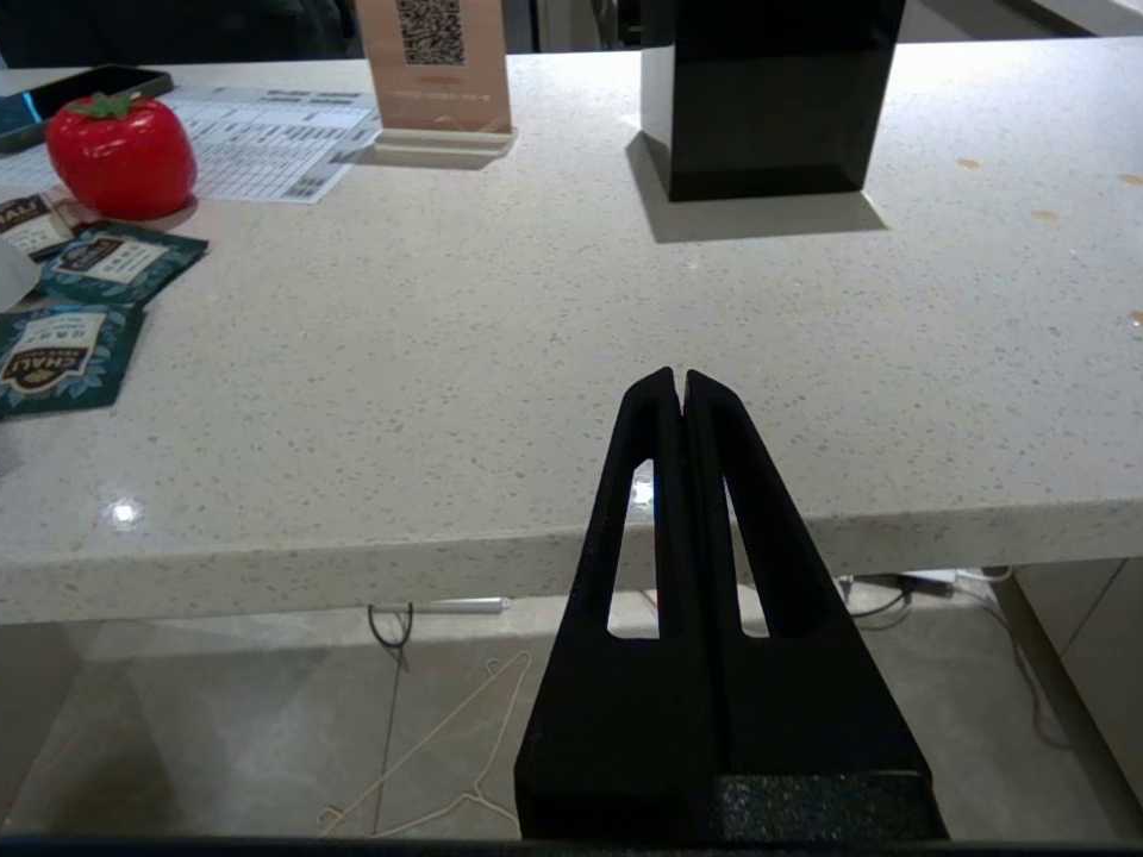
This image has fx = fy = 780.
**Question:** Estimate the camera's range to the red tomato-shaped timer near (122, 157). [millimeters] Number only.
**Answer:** 465

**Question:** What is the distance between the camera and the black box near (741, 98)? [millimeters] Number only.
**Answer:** 466

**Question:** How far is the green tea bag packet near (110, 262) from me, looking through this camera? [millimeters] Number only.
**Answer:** 443

